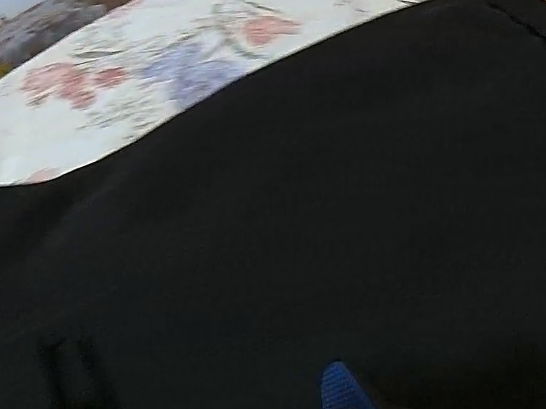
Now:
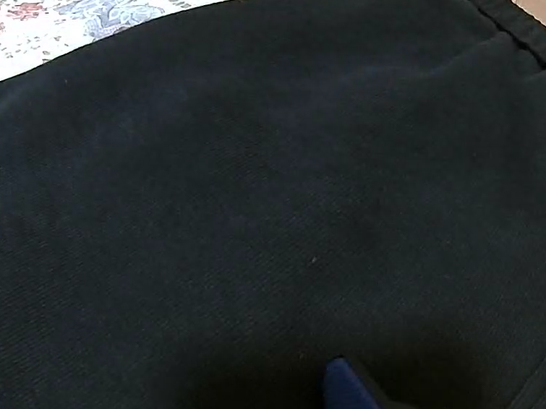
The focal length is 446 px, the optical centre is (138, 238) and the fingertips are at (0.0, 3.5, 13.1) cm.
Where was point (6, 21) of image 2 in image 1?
[93, 89]
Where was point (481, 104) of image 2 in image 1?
[517, 115]
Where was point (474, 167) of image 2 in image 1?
[513, 179]
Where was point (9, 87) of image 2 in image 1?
[118, 159]
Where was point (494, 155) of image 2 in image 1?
[531, 164]
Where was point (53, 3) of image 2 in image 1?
[132, 67]
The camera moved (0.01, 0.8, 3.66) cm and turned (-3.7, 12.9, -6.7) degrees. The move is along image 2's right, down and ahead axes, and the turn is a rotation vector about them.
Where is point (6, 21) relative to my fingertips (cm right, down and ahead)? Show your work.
Same point in image 1: (93, 89)
Lens distortion: too large to triangulate
Estimated depth ≈ 28.3 cm
Right of the camera ≈ -9.5 cm
Down from the camera ≈ -15.6 cm
Offset = (right, down, depth) - fingertips = (-9.5, -15.6, 28.3) - (0.0, 3.5, 13.1) = (-9.5, -19.1, 15.2) cm
Between the fingers? no
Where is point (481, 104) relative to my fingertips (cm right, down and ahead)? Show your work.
Same point in image 1: (517, 115)
Lens distortion: too large to triangulate
Estimated depth ≈ 15.2 cm
Right of the camera ≈ 15.7 cm
Down from the camera ≈ -6.1 cm
Offset = (right, down, depth) - fingertips = (15.7, -6.1, 15.2) - (0.0, 3.5, 13.1) = (15.7, -9.6, 2.1) cm
Between the fingers? no
